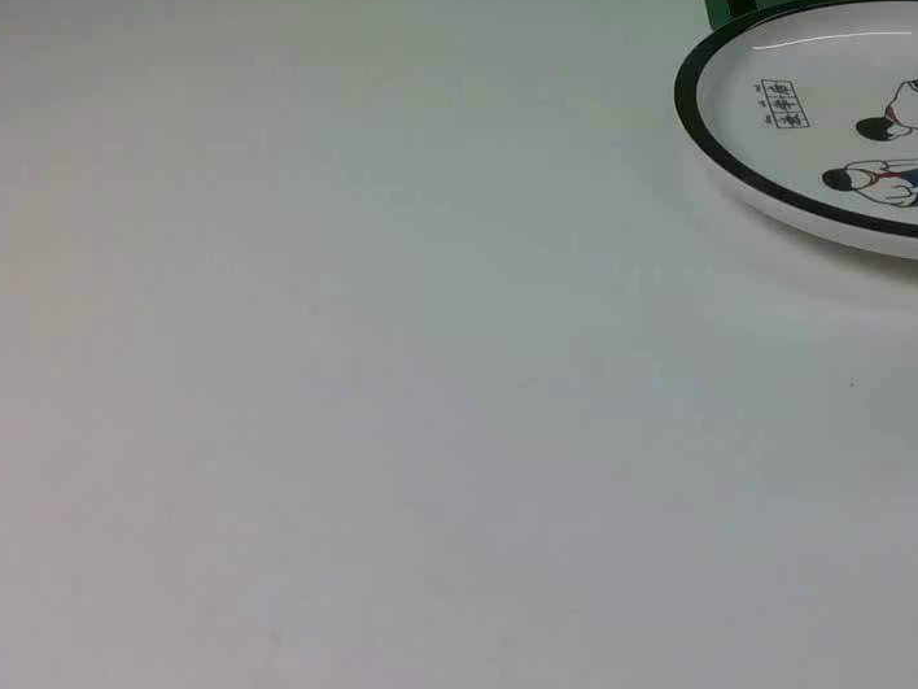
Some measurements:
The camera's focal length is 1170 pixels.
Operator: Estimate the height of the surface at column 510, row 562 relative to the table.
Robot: Relative to the table, the height of the surface at column 510, row 562 is 0.0 centimetres.
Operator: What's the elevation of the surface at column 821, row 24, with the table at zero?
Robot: Relative to the table, the height of the surface at column 821, row 24 is 1.6 centimetres.
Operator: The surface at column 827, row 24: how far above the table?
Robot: The surface at column 827, row 24 is 1.6 centimetres above the table.
